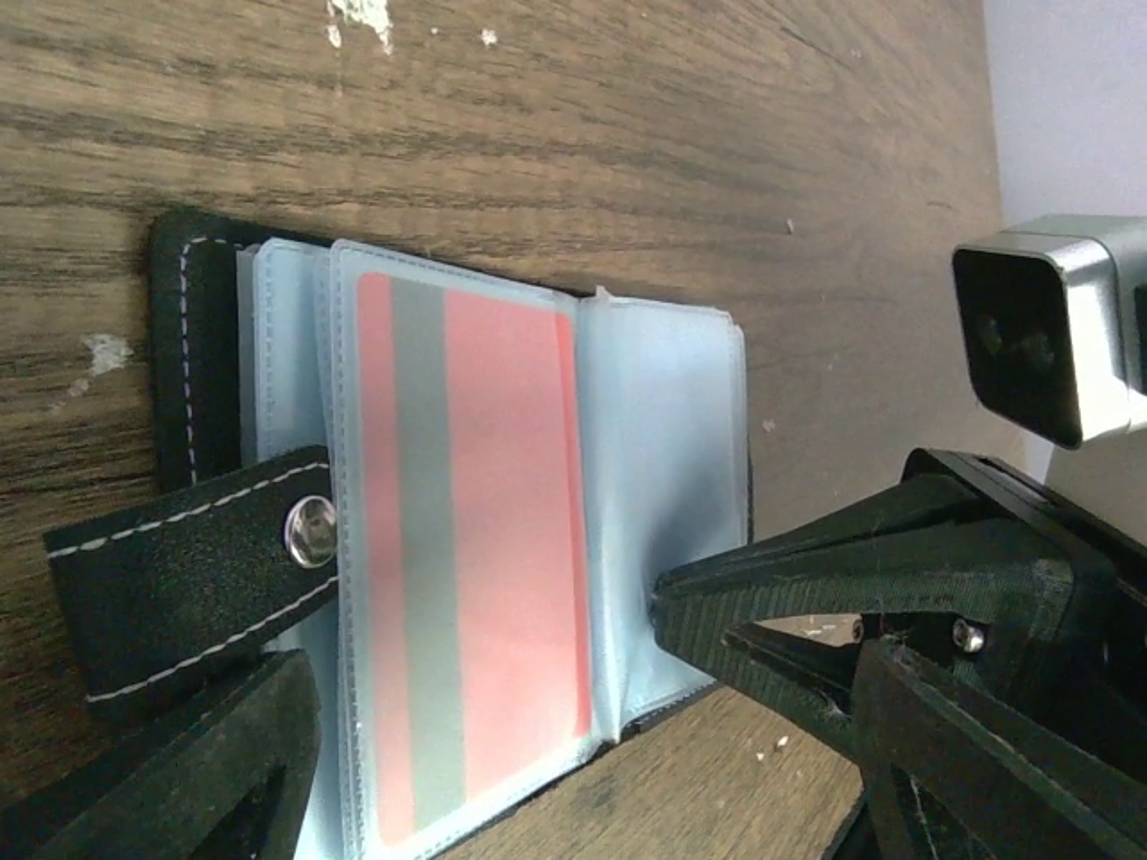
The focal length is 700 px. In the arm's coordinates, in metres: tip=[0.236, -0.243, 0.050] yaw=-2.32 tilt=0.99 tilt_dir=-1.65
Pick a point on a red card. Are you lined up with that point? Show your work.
Red card: at (511, 556)
Going straight down, the gripper lands at: (449, 664)
Error right in the picture ~ 0.015 m
Error up in the picture ~ 0.016 m
Picture right, in the arm's axes = (cos(yaw), sin(yaw)) = (cos(-2.32), sin(-2.32)) = (-0.681, -0.732)
Picture up, in the arm's axes = (-sin(yaw), cos(yaw)) = (0.732, -0.681)
Move = error right * picture right + error up * picture up = 0.015 * (-0.681, -0.732) + 0.016 * (0.732, -0.681) = (0.001, -0.022) m
New position = tip + move = (0.236, -0.243) + (0.001, -0.022) = (0.237, -0.265) m
Distance to move = sqrt(0.001**2 + (-0.022)**2) = 0.022 m
Lined up (within 0.02 m)? 0.022 >= 0.02, so no
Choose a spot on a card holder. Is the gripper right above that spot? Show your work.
Card holder: at (180, 361)
Going straight down, the gripper lands at: (449, 664)
Error right in the picture ~ -0.040 m
Error up in the picture ~ 0.045 m
Picture right, in the arm's axes = (cos(yaw), sin(yaw)) = (cos(-2.32), sin(-2.32)) = (-0.681, -0.732)
Picture up, in the arm's axes = (-sin(yaw), cos(yaw)) = (0.732, -0.681)
Move = error right * picture right + error up * picture up = -0.040 * (-0.681, -0.732) + 0.045 * (0.732, -0.681) = (0.060, -0.001) m
New position = tip + move = (0.236, -0.243) + (0.060, -0.001) = (0.296, -0.244) m
Distance to move = sqrt(0.060**2 + (-0.001)**2) = 0.060 m
Lined up (within 0.02 m)? 0.060 >= 0.02, so no
